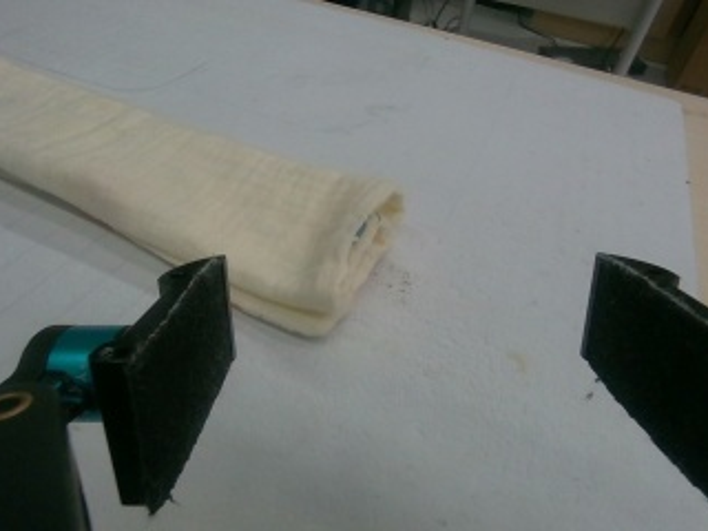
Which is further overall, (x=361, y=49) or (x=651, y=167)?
(x=361, y=49)

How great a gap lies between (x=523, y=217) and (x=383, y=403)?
0.442 feet

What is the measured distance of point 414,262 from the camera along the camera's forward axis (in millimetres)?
221

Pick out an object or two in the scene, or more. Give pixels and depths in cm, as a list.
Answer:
- towel [164,200]: 20.7 cm

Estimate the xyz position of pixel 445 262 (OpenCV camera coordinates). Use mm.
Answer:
(43, -2, 223)

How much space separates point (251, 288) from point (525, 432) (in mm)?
112

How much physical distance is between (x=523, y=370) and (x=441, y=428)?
0.140ft

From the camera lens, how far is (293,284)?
0.596 ft

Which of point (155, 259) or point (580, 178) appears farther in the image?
point (580, 178)

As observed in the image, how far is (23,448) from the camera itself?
0.173 ft

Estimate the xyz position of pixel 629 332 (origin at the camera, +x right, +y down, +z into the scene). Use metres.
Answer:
(0.052, 0.013, 0.090)

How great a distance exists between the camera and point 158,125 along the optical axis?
24.7 cm

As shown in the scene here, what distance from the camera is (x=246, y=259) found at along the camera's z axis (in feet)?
0.627

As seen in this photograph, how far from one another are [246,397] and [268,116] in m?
0.195

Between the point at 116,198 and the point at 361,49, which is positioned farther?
the point at 361,49

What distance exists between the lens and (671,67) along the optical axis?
2000mm

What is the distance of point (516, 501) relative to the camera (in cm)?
15.0

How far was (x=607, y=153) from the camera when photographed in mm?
306
